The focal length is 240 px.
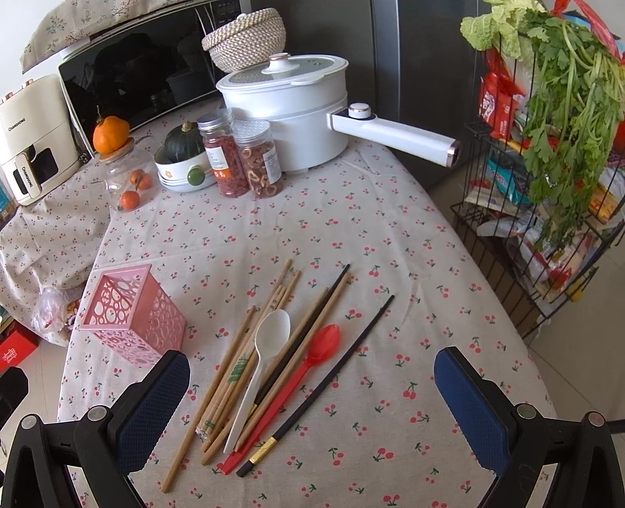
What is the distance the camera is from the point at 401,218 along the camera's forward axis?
404 mm

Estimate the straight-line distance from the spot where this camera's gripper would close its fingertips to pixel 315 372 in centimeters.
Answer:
16.2

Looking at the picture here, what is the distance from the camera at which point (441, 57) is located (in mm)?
561

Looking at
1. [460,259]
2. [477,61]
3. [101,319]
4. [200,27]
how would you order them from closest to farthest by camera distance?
[101,319] < [460,259] < [200,27] < [477,61]

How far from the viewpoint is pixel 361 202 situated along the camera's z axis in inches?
17.28

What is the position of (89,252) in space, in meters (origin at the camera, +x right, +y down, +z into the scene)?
(-0.603, -0.029, 0.602)

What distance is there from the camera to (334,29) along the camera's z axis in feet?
1.792

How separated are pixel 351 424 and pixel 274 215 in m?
0.318

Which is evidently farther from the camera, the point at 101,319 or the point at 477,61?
the point at 477,61

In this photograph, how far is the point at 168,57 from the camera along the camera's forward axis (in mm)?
472

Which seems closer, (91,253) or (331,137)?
(331,137)

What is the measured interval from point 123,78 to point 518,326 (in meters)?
0.977

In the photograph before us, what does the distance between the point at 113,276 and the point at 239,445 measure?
0.222 metres

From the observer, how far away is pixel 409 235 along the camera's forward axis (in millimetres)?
380

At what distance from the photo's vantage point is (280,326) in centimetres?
30.4

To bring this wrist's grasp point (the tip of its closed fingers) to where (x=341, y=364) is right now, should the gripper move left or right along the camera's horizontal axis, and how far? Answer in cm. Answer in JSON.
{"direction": "right", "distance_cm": 2.6}

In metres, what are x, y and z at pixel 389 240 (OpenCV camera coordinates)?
(0.102, -0.030, 0.381)

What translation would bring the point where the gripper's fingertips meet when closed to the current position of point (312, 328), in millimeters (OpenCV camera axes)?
(-2, 34, 174)

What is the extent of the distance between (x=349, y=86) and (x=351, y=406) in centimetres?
71.2

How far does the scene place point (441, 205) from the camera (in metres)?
0.846

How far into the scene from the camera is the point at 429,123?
2.254 ft

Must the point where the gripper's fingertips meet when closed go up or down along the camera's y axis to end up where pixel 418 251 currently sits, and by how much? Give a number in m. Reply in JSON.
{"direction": "up", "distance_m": 0.051}

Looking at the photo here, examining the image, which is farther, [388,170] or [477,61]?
[477,61]

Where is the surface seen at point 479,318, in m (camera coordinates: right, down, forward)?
(0.184, 0.062, 0.280)

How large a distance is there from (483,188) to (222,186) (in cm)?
50.3

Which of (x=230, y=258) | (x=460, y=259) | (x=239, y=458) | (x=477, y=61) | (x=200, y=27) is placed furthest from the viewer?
(x=477, y=61)

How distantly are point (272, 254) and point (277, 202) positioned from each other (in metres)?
0.113
